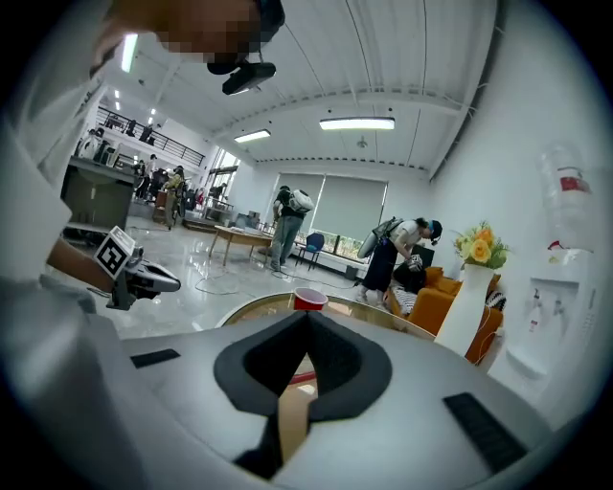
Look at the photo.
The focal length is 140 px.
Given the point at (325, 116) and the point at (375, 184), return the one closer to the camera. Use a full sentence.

Comparing the point at (325, 116) with the point at (375, 184), the nearer to the camera is the point at (325, 116).

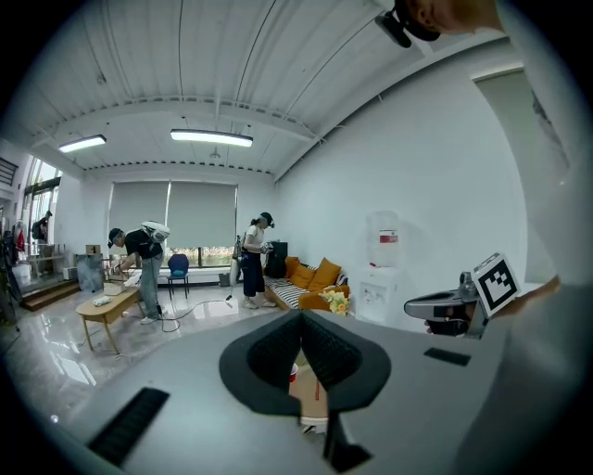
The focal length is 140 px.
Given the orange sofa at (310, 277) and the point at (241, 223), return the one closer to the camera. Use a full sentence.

Comparing the orange sofa at (310, 277) with the point at (241, 223), the nearer to the camera is the orange sofa at (310, 277).

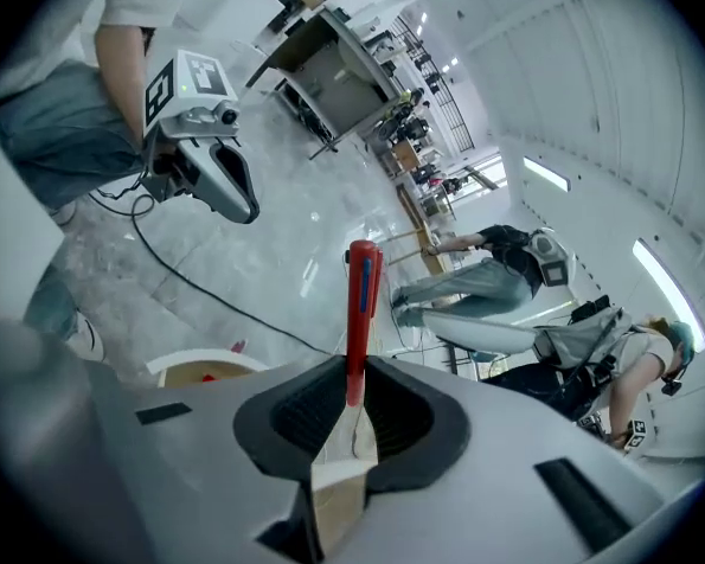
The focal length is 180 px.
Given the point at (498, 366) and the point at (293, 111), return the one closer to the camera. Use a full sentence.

Comparing the point at (498, 366) with the point at (293, 111), the nearer to the camera is the point at (293, 111).

